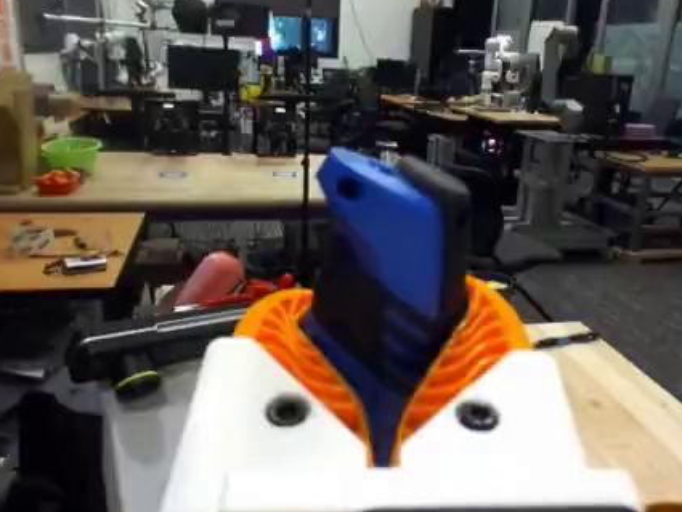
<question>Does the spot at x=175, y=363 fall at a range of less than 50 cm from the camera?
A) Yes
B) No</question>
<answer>A</answer>
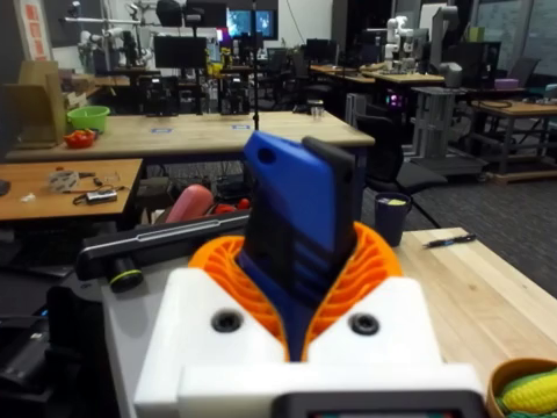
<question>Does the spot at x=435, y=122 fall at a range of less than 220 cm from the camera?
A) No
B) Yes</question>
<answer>A</answer>
